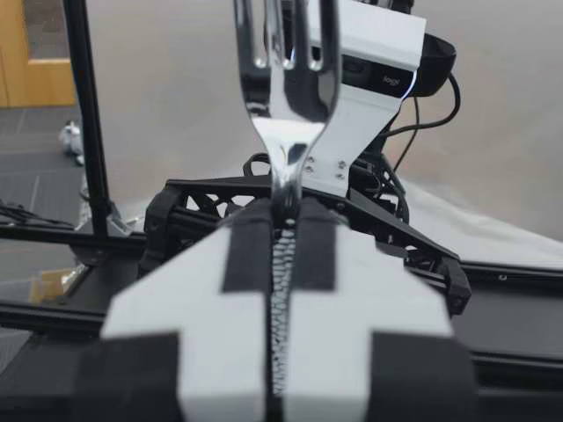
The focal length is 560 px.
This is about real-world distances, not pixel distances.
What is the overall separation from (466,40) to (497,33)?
0.125ft

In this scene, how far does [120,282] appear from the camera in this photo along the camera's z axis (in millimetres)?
685

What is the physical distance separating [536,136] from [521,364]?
355 millimetres

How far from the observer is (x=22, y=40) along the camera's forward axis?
3.146 metres

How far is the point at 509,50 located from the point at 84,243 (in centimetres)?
61.8

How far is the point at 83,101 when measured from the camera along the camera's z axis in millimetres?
674

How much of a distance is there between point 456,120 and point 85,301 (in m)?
0.559

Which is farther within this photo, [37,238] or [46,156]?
[46,156]

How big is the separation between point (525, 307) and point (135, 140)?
530mm

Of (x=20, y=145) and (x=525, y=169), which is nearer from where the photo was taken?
(x=525, y=169)

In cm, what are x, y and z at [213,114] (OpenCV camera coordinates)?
(-8.7, -13.9, 74.8)

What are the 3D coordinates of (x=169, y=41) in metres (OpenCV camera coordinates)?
(-0.135, -0.219, 0.690)

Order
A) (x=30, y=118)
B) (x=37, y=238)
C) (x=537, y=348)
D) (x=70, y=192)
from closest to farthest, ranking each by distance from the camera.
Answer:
(x=537, y=348) < (x=37, y=238) < (x=70, y=192) < (x=30, y=118)

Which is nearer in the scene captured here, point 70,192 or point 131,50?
point 131,50

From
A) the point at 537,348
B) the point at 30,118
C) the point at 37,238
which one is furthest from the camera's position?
the point at 30,118

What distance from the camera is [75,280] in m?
0.690

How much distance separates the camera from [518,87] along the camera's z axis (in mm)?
749

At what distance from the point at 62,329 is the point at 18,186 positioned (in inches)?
82.22

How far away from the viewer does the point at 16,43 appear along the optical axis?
3.141 m

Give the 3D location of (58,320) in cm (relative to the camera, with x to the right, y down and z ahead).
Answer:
(-23.7, 10.9, 60.2)

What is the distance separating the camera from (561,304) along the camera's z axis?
0.672 meters

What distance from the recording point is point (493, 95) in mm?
766

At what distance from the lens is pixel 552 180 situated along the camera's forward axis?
789 mm
